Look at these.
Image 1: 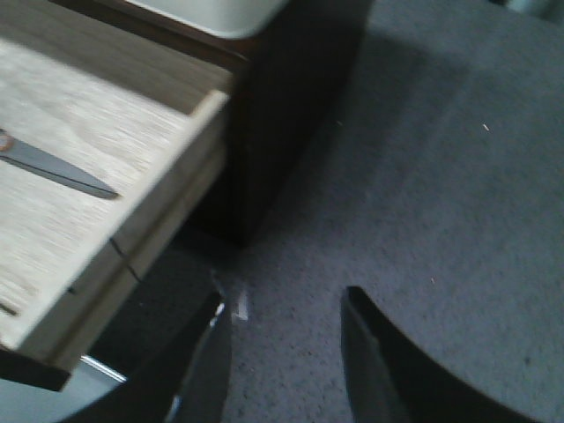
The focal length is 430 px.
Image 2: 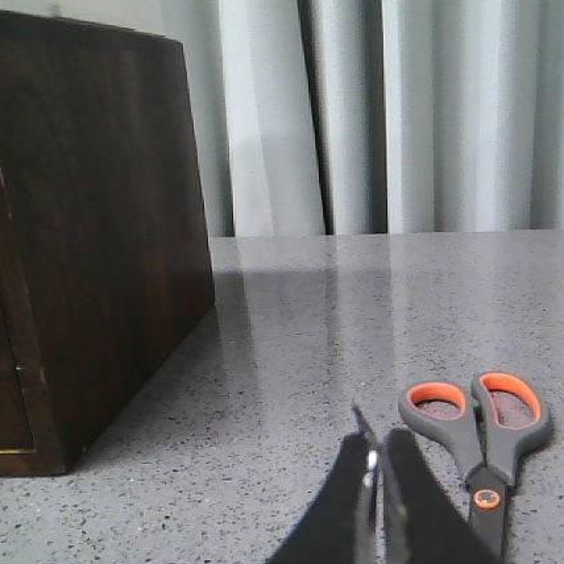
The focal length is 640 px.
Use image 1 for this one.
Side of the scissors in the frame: left.
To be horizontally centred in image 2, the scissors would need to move left.
